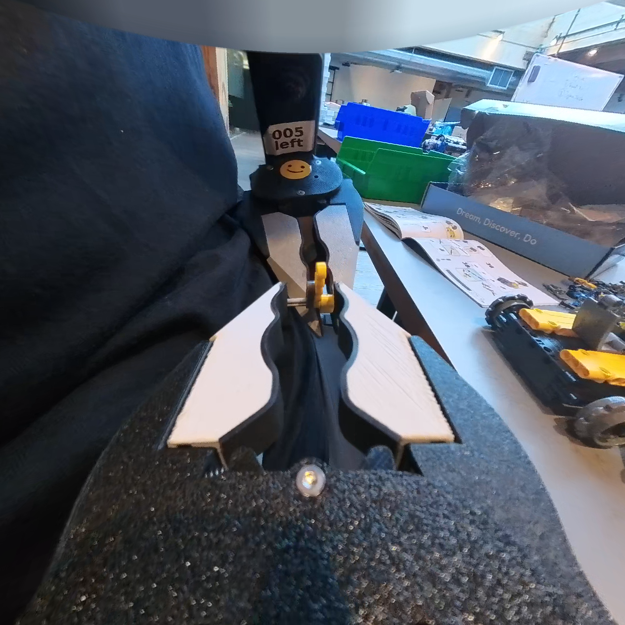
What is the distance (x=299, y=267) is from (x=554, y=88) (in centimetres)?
357.6

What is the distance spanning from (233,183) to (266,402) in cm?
18.8

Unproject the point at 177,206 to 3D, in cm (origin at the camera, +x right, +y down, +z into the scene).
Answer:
(-7.4, -5.9, 14.5)

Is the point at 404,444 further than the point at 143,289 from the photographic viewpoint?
No

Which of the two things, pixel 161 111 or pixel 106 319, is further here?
pixel 161 111

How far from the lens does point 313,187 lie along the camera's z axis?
0.204 m

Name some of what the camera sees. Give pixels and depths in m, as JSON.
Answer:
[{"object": "open booklet", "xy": [473, 263], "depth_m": 0.378}]

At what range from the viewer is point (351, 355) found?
0.302 ft

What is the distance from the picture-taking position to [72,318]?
0.363 feet

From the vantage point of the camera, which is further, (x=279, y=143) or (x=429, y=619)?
(x=279, y=143)

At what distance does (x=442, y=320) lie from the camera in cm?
26.0

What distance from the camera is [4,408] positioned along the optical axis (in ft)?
0.317

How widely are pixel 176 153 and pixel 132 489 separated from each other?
0.544 ft

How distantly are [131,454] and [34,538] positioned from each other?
8.6 cm

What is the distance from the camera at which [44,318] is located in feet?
0.341

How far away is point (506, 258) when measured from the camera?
0.435 meters

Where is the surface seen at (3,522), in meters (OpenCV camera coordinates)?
(-0.105, 0.072, 0.089)

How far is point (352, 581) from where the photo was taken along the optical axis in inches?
1.56
